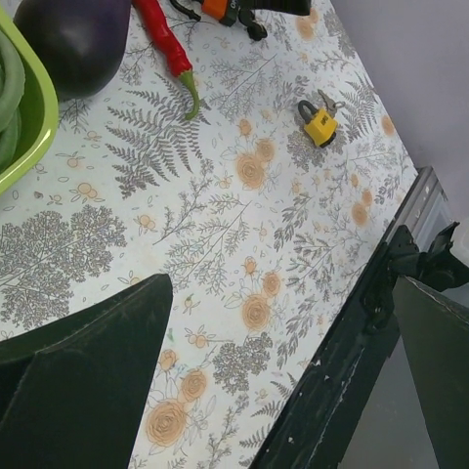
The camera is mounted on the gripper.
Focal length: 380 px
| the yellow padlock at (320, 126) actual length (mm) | 71 |
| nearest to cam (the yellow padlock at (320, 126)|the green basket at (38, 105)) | green basket |
